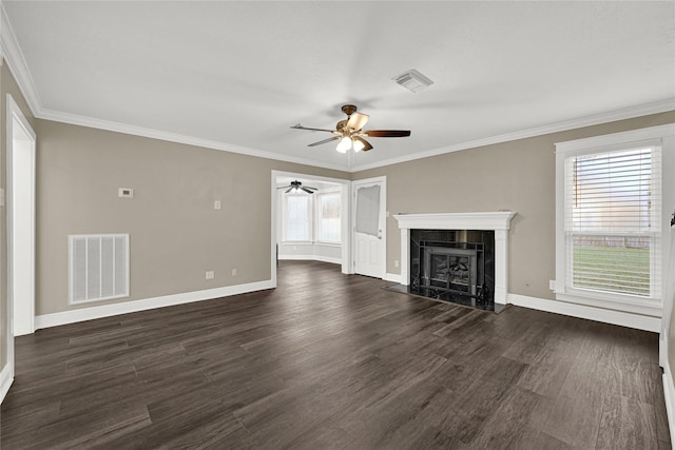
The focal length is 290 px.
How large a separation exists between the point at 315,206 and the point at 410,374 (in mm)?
7180

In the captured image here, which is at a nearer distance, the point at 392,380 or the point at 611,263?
the point at 392,380

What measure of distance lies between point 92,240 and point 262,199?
244 centimetres

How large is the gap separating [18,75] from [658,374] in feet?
19.1

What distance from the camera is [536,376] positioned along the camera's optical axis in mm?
2332

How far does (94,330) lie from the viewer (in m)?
3.29

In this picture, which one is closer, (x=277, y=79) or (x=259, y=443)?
(x=259, y=443)

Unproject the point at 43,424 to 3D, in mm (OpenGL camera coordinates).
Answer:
(-1777, -1206, -1771)

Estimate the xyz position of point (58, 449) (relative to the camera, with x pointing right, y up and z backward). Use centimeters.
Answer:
(-150, -121, -157)

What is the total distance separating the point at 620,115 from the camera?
11.2 ft

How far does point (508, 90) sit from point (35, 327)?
18.5ft

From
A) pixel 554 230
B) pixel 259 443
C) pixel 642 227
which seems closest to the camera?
pixel 259 443

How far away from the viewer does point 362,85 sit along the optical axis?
2738 mm

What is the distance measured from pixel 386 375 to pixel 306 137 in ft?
11.1

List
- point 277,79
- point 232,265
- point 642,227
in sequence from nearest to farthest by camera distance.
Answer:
point 277,79 < point 642,227 < point 232,265

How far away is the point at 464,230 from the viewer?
4.82 m

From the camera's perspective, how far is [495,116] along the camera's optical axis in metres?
3.58

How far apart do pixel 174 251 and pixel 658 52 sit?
18.3 feet

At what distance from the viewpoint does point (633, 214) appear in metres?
3.36

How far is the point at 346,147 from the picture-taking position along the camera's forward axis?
3338 mm

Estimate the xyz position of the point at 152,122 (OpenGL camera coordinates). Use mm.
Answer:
(-2401, 1327, -3797)

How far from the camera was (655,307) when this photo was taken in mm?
3213

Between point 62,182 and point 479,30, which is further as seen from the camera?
point 62,182
